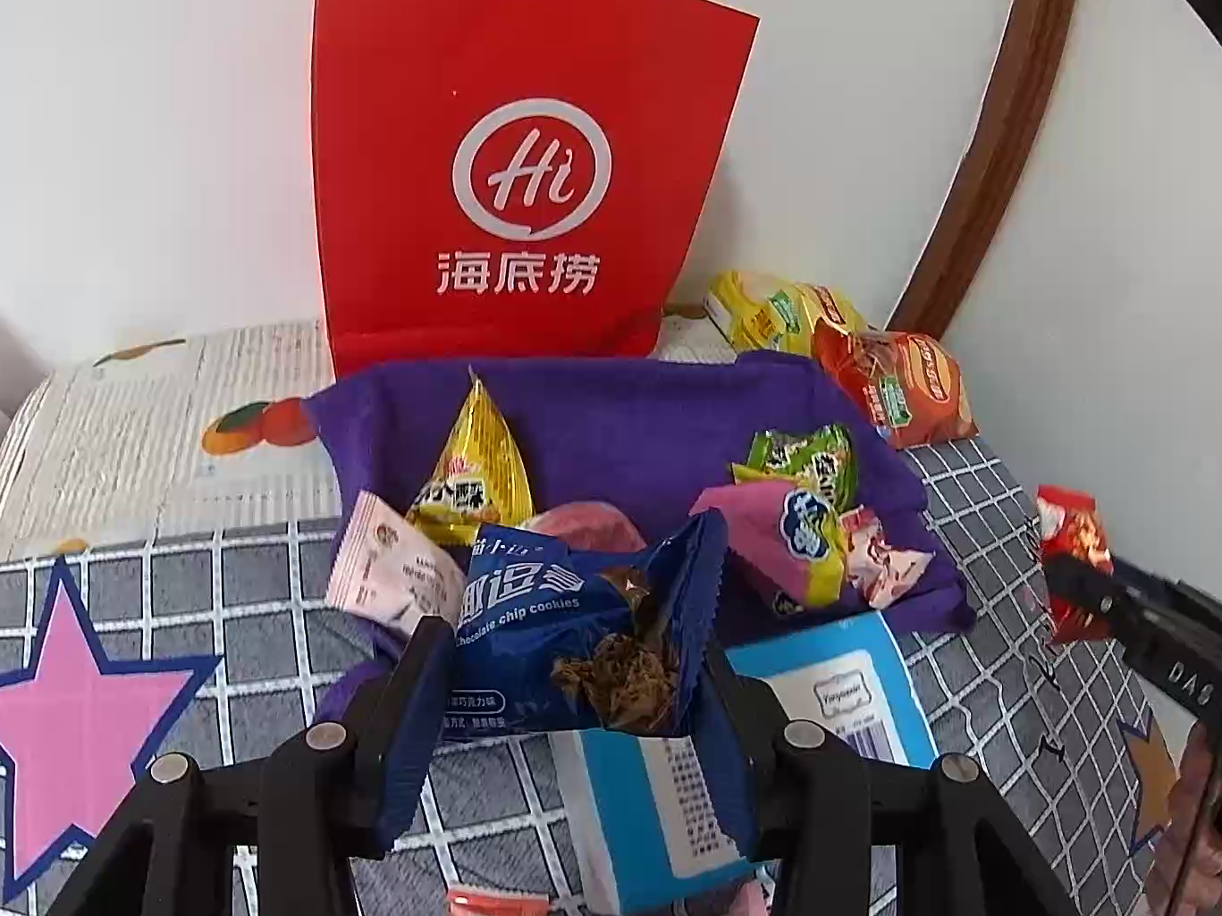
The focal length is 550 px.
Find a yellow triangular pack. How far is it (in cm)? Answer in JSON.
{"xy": [475, 469], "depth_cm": 25.6}
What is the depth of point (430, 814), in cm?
19.1
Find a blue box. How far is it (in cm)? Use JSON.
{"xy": [841, 701], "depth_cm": 18.9}
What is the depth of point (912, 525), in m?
0.30
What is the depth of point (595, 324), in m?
0.34
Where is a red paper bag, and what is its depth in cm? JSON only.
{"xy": [519, 165], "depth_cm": 24.4}
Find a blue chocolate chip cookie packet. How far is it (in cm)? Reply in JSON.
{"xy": [564, 612], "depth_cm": 10.5}
